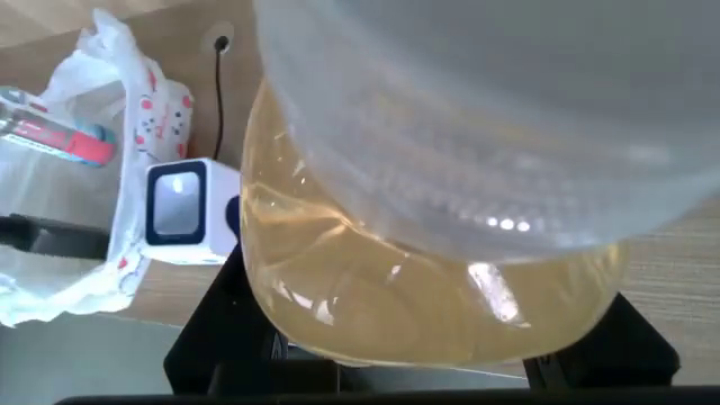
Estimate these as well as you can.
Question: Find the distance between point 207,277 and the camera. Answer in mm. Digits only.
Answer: 448

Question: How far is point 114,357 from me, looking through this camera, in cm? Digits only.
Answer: 111.8

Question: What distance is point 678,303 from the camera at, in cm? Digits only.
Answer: 28.7

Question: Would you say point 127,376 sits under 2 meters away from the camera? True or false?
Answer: True.

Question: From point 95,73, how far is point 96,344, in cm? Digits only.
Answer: 103.7

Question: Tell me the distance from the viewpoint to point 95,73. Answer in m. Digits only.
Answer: 0.473

